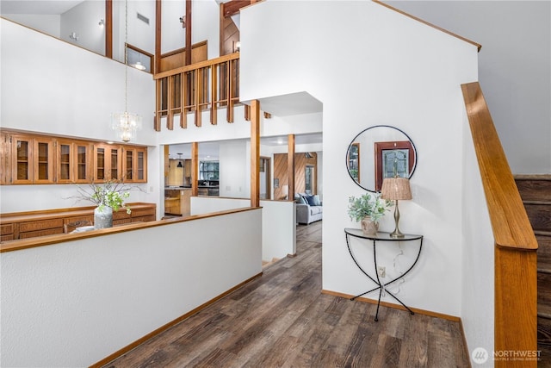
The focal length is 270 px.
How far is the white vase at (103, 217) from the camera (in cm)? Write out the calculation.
Endpoints: (103, 205), (103, 228)
Real size ~ 22.3 cm
Size in the image = 228 - 205 = 23 px
Depth = focal length * real size / size in the image = 270 * 22.3 / 23 = 261.8 cm
